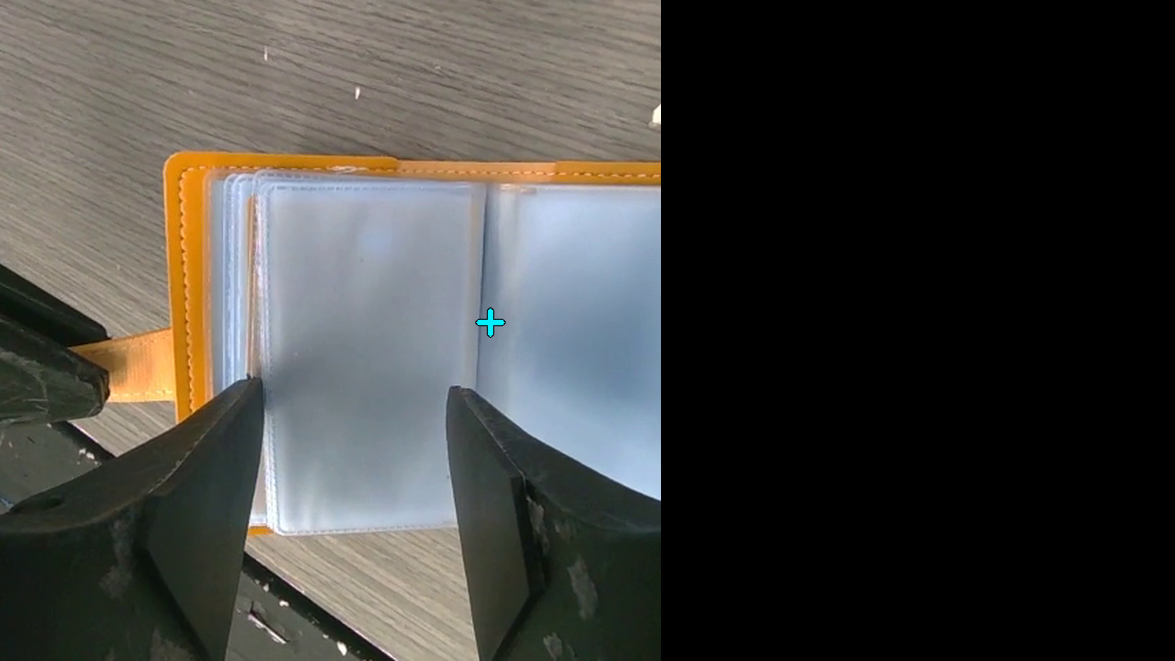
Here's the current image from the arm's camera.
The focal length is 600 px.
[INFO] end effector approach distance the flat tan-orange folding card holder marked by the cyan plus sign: 1.6 cm
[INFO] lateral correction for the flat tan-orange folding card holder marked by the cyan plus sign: right
